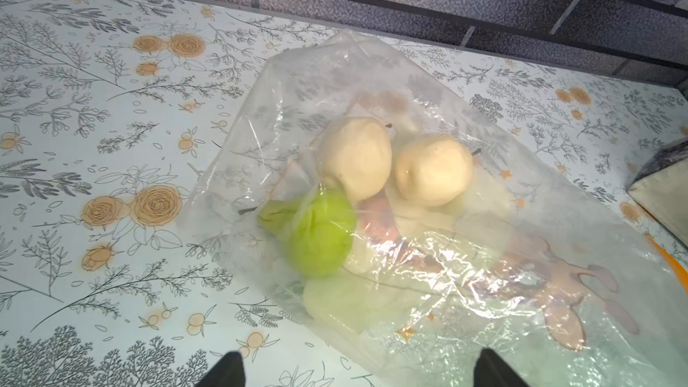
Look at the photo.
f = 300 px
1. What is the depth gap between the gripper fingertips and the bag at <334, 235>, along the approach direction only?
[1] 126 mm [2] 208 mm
[1]
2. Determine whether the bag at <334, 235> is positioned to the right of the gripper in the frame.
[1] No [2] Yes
[1]
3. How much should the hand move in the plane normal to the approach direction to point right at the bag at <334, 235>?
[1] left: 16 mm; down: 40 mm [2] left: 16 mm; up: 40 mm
[1]
